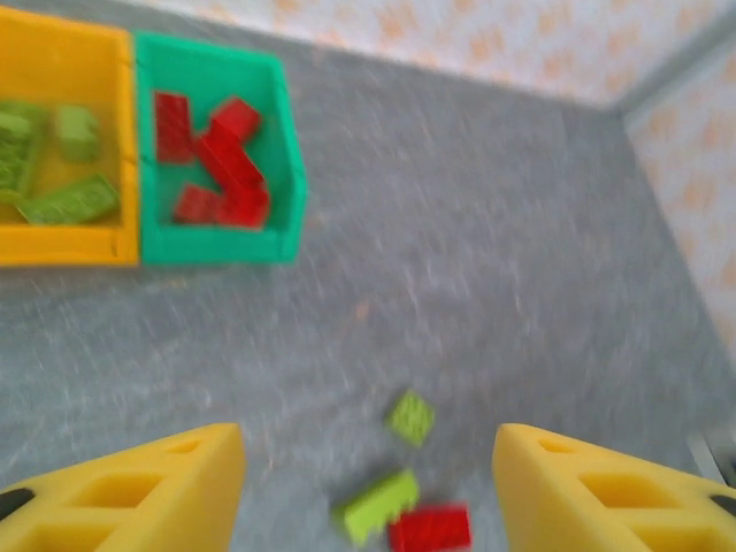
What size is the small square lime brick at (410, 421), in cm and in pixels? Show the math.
True size ≈ 3.8 cm
Opposite edges: (400, 436), (425, 400)
Size in pixels = √((425 − 400)² + (436 − 400)²) = 44 px
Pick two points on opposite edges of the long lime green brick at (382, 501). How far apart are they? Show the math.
True size ≈ 6.7 cm
Opposite edges: (343, 530), (415, 478)
Size in pixels = √((415 − 343)² + (530 − 478)²) = 89 px
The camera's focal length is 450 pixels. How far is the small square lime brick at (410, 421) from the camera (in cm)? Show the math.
Distance = focal length × true size / size in pixels = 450 × 3.8 / 44 = 38.9 cm
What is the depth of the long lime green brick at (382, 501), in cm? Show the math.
Distance = focal length × true size / size in pixels = 450 × 6.7 / 89 = 33.9 cm
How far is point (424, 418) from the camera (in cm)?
39.0
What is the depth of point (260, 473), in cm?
34.1
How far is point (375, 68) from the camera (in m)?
0.57
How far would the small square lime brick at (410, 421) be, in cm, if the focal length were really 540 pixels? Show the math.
Distance = focal length × true size / size in pixels = 540 × 3.8 / 44 = 46.6 cm
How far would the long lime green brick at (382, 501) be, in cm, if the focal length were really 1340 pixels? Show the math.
Distance = focal length × true size / size in pixels = 1340 × 6.7 / 89 = 100.9 cm
